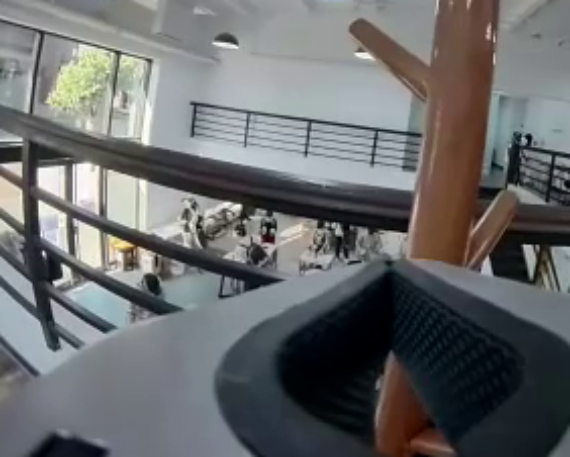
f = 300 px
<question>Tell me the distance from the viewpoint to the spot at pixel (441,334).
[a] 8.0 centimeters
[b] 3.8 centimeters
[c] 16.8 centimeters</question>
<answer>[a]</answer>
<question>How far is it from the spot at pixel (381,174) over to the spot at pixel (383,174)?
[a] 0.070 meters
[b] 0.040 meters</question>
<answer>[b]</answer>
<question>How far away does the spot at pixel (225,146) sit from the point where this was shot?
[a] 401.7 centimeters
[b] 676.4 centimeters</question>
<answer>[b]</answer>
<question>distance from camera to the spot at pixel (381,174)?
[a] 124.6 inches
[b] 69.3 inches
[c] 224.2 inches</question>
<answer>[c]</answer>
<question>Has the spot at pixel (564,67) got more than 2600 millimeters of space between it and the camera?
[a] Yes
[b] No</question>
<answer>[a]</answer>
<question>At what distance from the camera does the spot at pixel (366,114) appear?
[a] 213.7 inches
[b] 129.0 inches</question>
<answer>[a]</answer>
